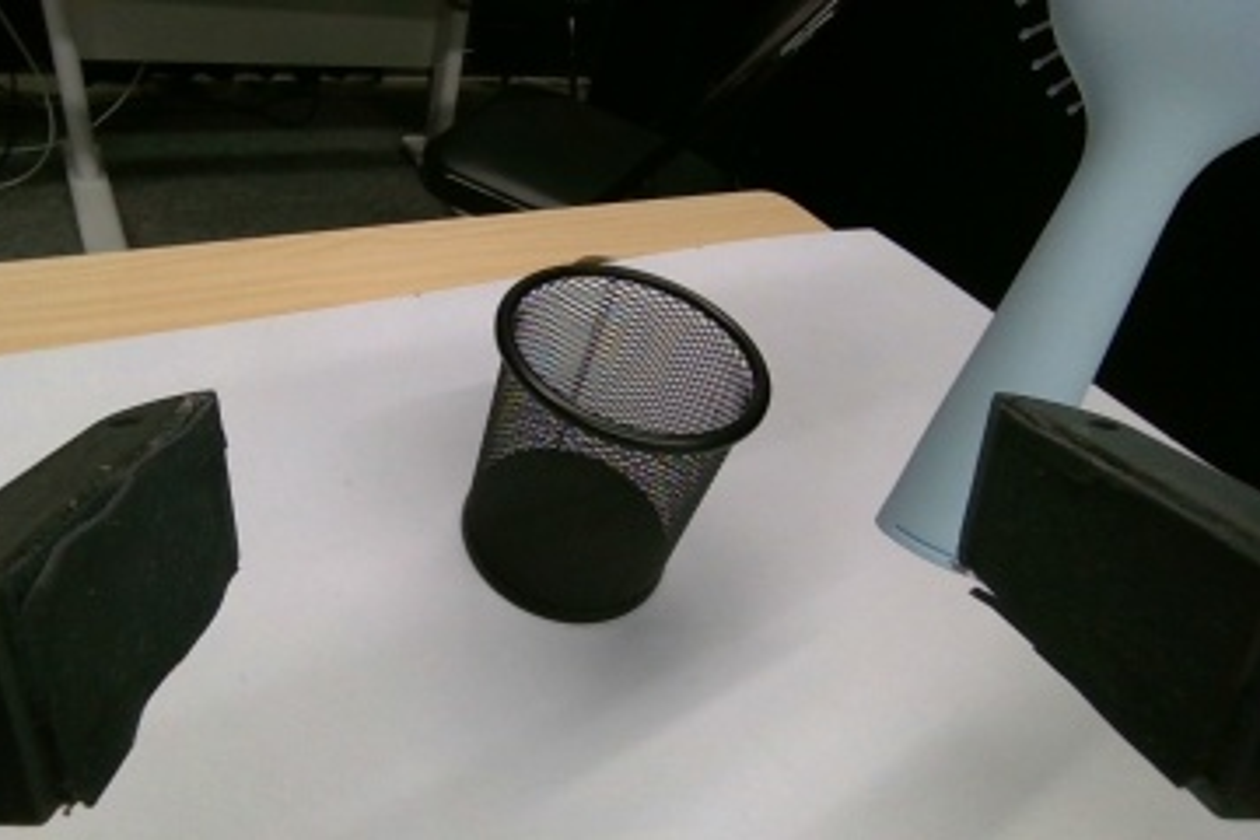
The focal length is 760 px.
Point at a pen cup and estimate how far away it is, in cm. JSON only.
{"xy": [635, 379], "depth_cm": 29.2}
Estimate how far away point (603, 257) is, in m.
0.513
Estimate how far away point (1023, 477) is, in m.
0.084
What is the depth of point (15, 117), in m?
1.611
